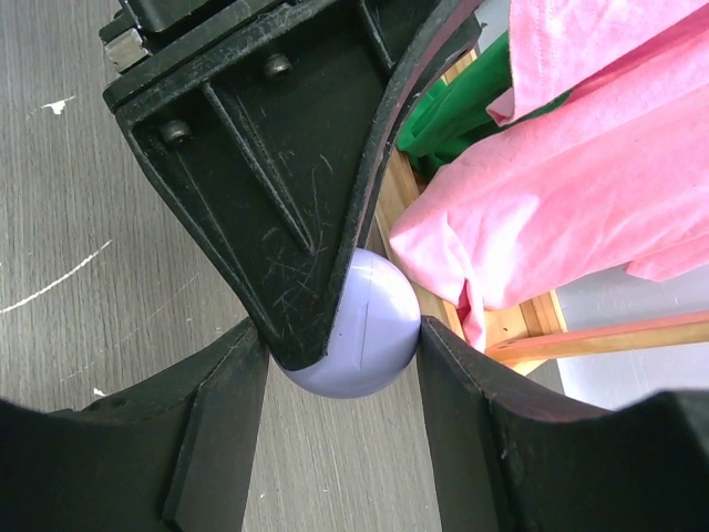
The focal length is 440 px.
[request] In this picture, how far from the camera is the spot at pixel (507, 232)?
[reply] Estimated at 45.7 cm.
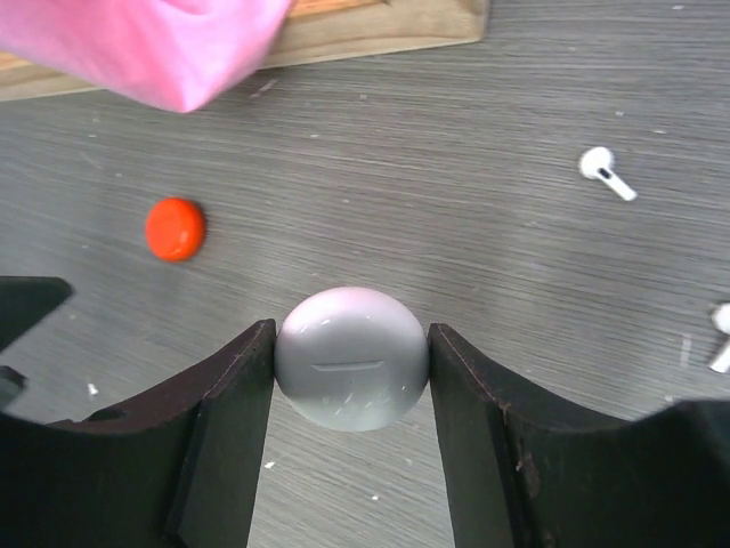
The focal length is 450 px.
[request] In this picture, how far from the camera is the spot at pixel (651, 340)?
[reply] Estimated at 22.2 cm.
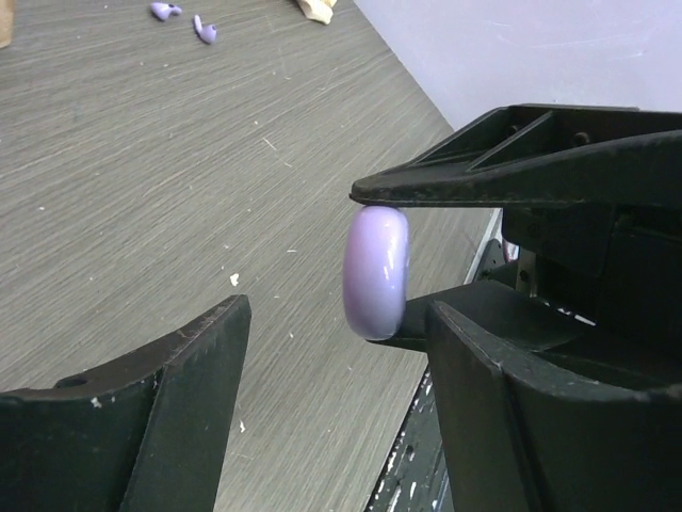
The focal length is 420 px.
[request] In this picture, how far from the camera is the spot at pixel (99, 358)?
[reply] Estimated at 24.3 cm.
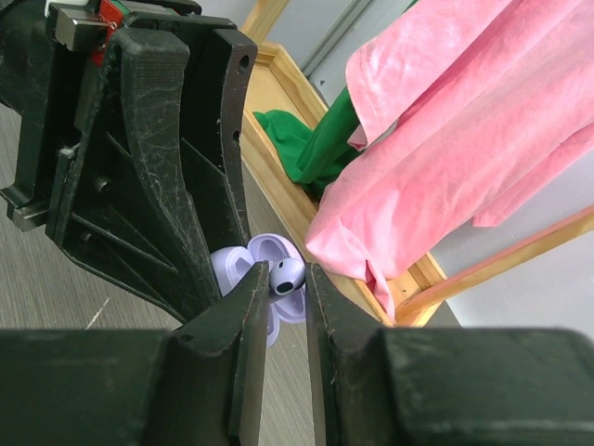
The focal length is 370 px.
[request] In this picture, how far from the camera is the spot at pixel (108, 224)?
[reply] Estimated at 14.6 cm.
